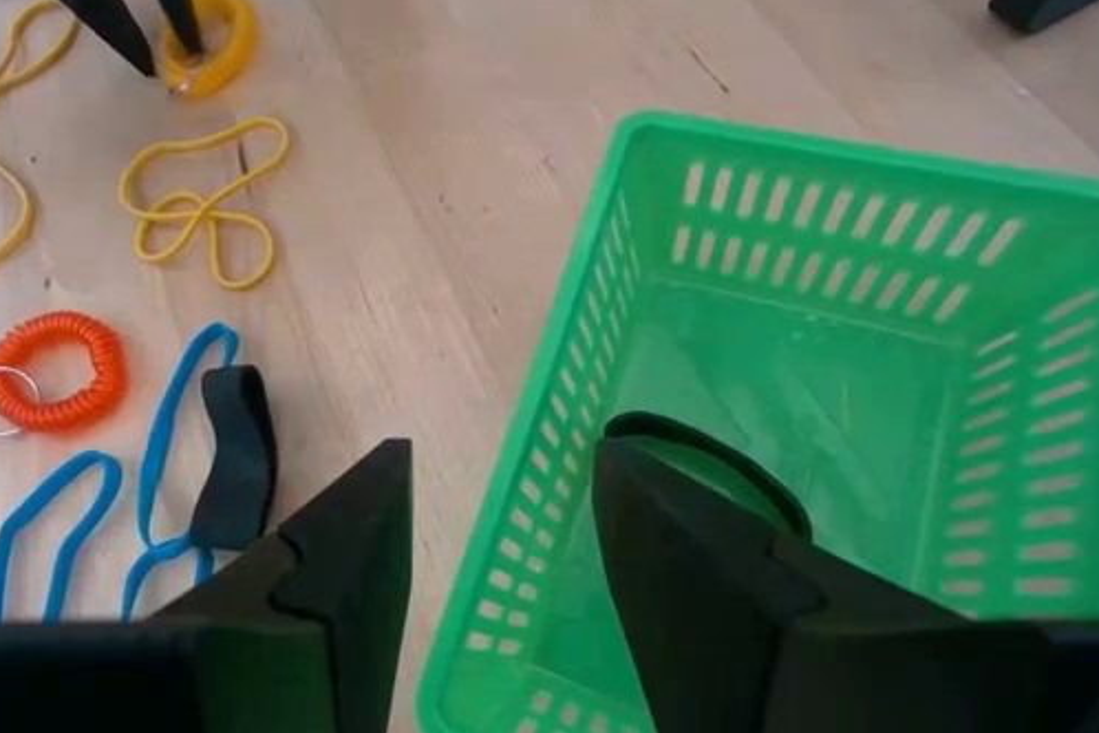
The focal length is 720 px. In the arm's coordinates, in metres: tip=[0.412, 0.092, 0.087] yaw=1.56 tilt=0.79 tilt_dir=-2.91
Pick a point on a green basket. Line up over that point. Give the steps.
Green basket: pixel (780, 400)
Spot straight below the gripper: (566, 550)
Error right in the picture ≈ 0.062 m
Error up in the picture ≈ 0.041 m
Picture right, in the arm's axes = (cos(yaw), sin(yaw)) = (cos(1.56), sin(1.56)) = (0.011, 1.000)
Picture up, in the arm's axes = (-sin(yaw), cos(yaw)) = (-1.000, 0.011)
Move = error right × picture right + error up × picture up = 0.062 × (0.011, 1.000) + 0.041 × (-1.000, 0.011) = (-0.040, 0.062) m
Target = tip + move = (0.412, 0.092) + (-0.040, 0.062) = (0.372, 0.154) m
Length of the move = √((-0.040)² + 0.062²) = 0.074 m
Lined up to begin with (within 0.02 m)? 0.074 ≥ 0.02, so no
